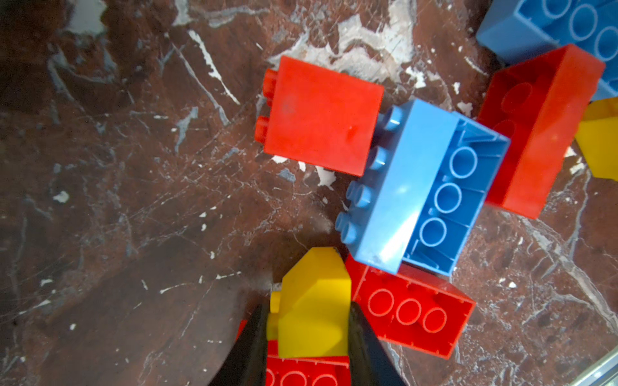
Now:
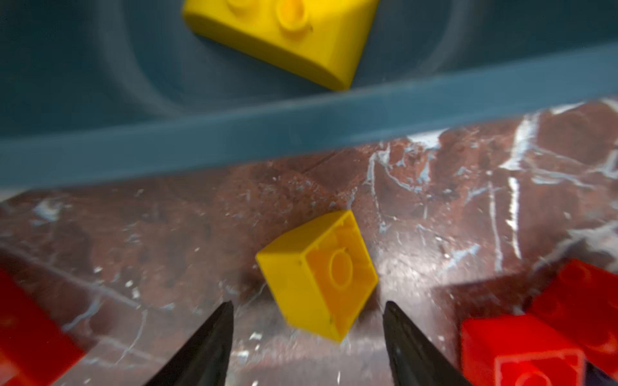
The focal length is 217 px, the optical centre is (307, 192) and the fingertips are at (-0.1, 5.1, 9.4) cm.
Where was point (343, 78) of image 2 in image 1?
out of view
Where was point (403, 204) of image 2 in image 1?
[106, 98]
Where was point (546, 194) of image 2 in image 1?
[229, 34]
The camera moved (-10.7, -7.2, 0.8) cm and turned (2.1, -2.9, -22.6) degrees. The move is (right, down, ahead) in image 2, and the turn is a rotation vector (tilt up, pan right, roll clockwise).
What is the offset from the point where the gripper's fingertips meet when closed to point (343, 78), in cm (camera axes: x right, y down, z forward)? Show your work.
In image 1: out of view, so can't triangulate
Depth ≈ 7.5 cm
Right of the camera ≈ 1.2 cm
Down from the camera ≈ -3.7 cm
Offset = (right, down, depth) − fingertips = (1.2, -3.7, 7.5) − (-0.1, 5.1, 9.4) = (1.3, -8.8, -1.9) cm
Between the fingers? no
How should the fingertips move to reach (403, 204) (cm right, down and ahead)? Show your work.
In image 1: (106, 98)
Lens distortion: small
Corrected for the turn = (106, 98) rotated by (-2.1, 2.9, 22.6) degrees = (175, 47)
Shift in x = 175 − 403 = -228 px
Pixels from centre = 175 − 307 = -132 px
Depth = (focal length × move right − pixels from centre × move ahead) ÷ shift = (217 × (-10.7) − (-132) × 0.8) ÷ (-228) = (-2321.9 − (-105.6)) ÷ (-228) = -2216.3 ÷ (-228) = 9.7 cm
Right of the camera = (x − centre x) × depth ÷ focal length = (403 − 307) × 9.7 ÷ 217 = 4.3 cm
Down from the camera = (y − centre y) × depth ÷ focal length = (204 − 192) × 9.7 ÷ 217 = 0.5 cm
Offset = (right, down, depth) − fingertips = (4.3, 0.5, 9.7) − (-0.1, 5.1, 9.4) = (4.4, -4.6, 0.3) cm
Between the fingers? no
